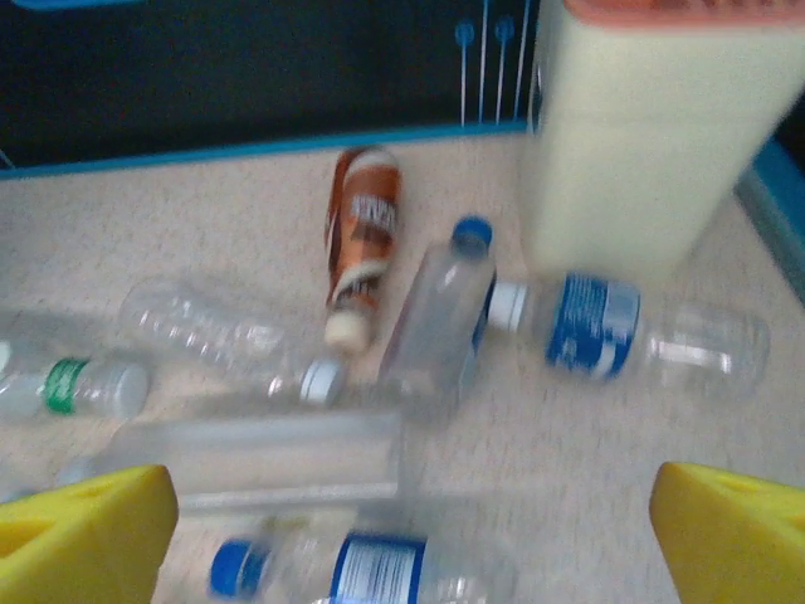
Q: To make the blue cap @ column 473, row 232 bump the blue-labelled bottle @ column 616, row 332 by a sideways shove, should the shove go rightward or leftward, as the camera sees it?
A: Rightward
Q: Sweeping your eyes right to left across the picture, which one do you see second, the blue-labelled bottle @ column 616, row 332 or the blue cap @ column 473, row 232?
A: The blue cap
